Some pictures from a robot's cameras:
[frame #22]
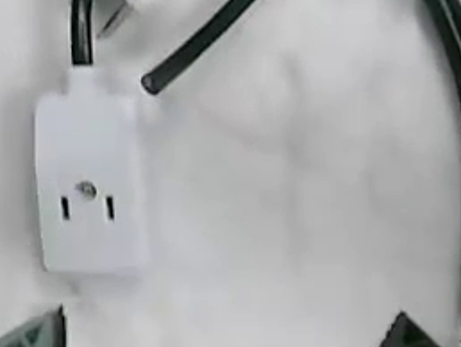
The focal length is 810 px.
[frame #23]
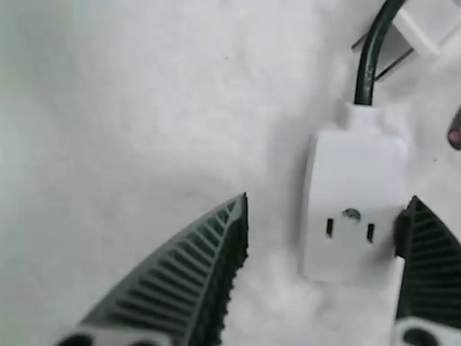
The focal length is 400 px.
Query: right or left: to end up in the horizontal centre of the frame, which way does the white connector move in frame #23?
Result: left
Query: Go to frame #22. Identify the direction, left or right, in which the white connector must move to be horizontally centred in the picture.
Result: right
